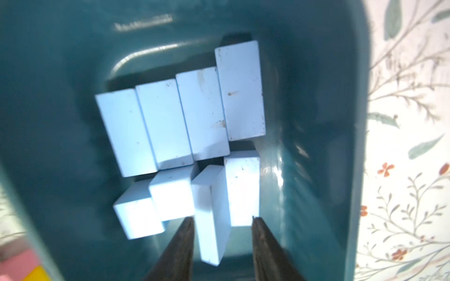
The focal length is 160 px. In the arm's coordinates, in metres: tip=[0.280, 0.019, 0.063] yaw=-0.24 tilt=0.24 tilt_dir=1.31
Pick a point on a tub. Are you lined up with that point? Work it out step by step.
Tub: pixel (316, 73)
Spot straight below the gripper: (224, 206)
Gap right in the image: about 0.046 m
Gap up in the image: about 0.083 m
Image right, in the arm's axes = (cos(yaw), sin(yaw)) = (cos(-0.24), sin(-0.24)) = (0.971, -0.238)
Image up, in the arm's axes = (-sin(yaw), cos(yaw)) = (0.238, 0.971)
Move = gap right * image right + gap up * image up = 0.046 * (0.971, -0.238) + 0.083 * (0.238, 0.971) = (0.064, 0.070) m
New position = tip + move = (0.280, 0.019) + (0.064, 0.070) = (0.344, 0.089) m
Length of the move = sqrt(0.064^2 + 0.070^2) = 0.095 m
Lined up (within 0.02 m)? 0.095 >= 0.02, so no
